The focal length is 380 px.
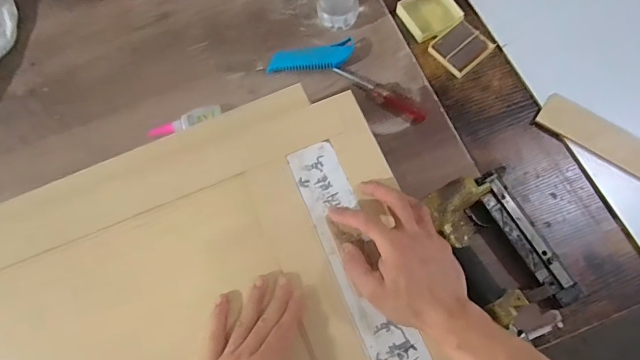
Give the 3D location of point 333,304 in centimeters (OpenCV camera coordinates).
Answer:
(1.4, 13.2, 41.0)

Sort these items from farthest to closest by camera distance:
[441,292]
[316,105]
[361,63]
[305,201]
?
1. [361,63]
2. [316,105]
3. [305,201]
4. [441,292]

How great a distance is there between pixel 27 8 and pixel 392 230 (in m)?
0.675

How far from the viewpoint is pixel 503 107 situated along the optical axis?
547 millimetres

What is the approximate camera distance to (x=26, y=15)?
0.621 meters

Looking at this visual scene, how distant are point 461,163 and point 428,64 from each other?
0.160 metres

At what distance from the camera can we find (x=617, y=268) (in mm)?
476

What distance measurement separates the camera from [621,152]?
514 millimetres

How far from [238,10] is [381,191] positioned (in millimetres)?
389

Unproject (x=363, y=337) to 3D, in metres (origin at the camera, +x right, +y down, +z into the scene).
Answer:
(0.045, 0.162, 0.396)

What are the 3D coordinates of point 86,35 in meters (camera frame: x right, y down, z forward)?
(-0.370, -0.229, 0.610)

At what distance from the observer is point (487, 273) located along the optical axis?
1.463 ft

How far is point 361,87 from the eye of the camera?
559 mm

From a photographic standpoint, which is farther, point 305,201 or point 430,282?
point 305,201

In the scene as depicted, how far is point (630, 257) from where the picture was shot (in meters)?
0.480

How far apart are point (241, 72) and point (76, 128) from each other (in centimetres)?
25.2

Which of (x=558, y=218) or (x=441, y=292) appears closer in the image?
(x=441, y=292)

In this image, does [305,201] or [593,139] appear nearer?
[305,201]

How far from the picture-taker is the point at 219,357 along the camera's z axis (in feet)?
1.261

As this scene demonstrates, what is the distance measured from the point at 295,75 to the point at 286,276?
297mm

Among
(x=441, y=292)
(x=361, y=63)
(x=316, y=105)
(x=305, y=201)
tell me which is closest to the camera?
(x=441, y=292)

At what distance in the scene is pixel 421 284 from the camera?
358mm

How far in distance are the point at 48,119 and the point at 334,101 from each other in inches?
16.63
